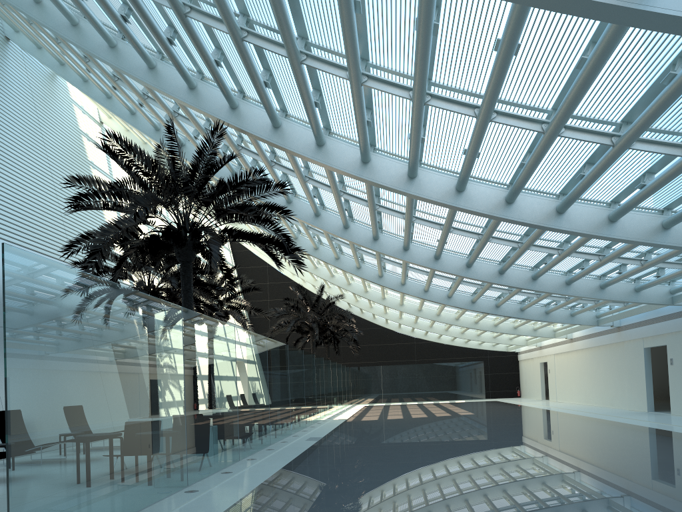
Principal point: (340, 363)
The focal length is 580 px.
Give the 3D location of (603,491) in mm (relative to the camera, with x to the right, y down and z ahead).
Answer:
(3205, 1558, 7101)

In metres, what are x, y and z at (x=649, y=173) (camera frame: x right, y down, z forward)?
(4.97, -3.07, 9.35)

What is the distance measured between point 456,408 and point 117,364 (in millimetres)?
25221

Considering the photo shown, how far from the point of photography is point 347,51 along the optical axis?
24.6 ft

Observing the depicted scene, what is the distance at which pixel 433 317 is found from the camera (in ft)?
95.6

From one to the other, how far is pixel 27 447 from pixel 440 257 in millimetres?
13809

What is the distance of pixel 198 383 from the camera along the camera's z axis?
30.0ft

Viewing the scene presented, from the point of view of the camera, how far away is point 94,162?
2298cm

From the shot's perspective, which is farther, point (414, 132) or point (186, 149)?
point (186, 149)

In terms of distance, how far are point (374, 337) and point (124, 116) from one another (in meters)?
26.3

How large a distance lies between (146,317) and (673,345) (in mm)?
16939

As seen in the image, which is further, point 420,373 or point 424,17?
point 420,373

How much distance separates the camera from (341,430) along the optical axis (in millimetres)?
18599

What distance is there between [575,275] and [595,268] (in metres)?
1.40

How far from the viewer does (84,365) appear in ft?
19.0

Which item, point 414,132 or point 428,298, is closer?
point 414,132

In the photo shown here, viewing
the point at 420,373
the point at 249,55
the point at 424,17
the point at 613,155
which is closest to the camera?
the point at 424,17

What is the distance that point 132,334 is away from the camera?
6.90 metres

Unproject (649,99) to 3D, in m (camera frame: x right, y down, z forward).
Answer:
(3.87, -3.32, 7.29)

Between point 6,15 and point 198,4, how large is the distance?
39.1 ft

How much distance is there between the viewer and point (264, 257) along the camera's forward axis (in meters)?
42.5

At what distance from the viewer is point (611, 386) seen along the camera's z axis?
23830 millimetres

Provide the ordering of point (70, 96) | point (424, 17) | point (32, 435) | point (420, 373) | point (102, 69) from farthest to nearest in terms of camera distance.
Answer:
point (420, 373) > point (70, 96) > point (102, 69) > point (424, 17) > point (32, 435)
